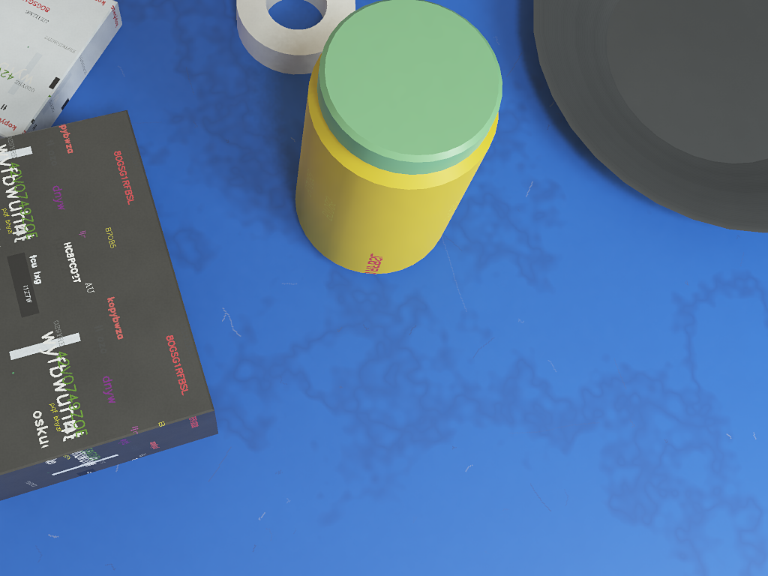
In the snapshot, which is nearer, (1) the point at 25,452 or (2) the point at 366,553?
(1) the point at 25,452

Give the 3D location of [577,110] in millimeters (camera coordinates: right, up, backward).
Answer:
(101, 93, -499)

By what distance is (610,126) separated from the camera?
1.661 feet

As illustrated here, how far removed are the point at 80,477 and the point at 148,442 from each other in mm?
47

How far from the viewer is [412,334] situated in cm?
46.9

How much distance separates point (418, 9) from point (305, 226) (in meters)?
0.130

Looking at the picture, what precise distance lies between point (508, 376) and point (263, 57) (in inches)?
8.16

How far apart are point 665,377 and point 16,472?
306 millimetres

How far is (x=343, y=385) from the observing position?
0.456 m

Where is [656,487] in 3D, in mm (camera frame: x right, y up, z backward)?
(132, -97, -462)

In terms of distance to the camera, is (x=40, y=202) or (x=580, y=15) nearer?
(x=40, y=202)

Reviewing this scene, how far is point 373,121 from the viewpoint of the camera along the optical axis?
357mm

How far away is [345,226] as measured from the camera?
42.2 centimetres

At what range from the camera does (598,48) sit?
0.528 m

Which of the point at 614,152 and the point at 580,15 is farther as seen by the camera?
the point at 580,15

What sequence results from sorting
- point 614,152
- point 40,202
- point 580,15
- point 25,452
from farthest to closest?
point 580,15 → point 614,152 → point 40,202 → point 25,452

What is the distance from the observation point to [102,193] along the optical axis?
16.03 inches

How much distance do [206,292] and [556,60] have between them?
221 mm

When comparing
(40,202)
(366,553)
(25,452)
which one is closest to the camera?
(25,452)

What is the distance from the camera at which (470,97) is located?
1.202 ft

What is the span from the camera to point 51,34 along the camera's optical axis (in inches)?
18.45

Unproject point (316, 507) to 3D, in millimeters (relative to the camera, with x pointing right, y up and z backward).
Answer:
(-31, -101, -437)

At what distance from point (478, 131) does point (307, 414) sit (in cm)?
16.4
